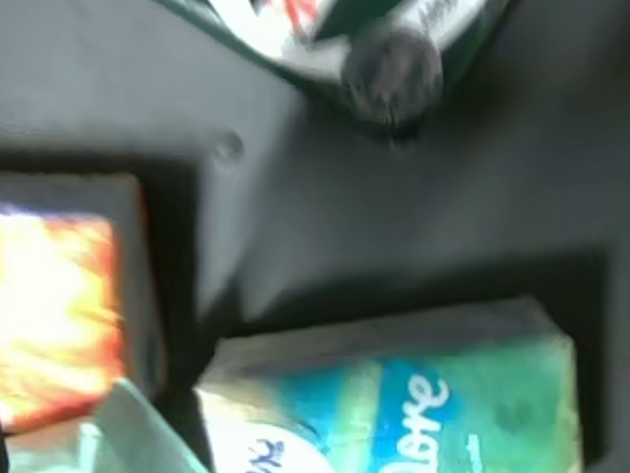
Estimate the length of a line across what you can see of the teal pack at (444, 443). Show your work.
Physical size ≈ 7.1 cm
Edges: (218, 470), (578, 428)
Apparent size = √((578 - 218)² + (470 - 428)²) = 362 px
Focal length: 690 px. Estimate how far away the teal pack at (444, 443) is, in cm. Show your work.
Depth = focal length · physical size / apparent size = 690 · 7.1 / 362 = 13.5 cm
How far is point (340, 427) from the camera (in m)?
0.13
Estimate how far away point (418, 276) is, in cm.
15.7
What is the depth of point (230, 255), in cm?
15.8
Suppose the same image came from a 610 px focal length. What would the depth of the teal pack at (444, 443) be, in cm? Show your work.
Depth = focal length · physical size / apparent size = 610 · 7.1 / 362 = 12.0 cm
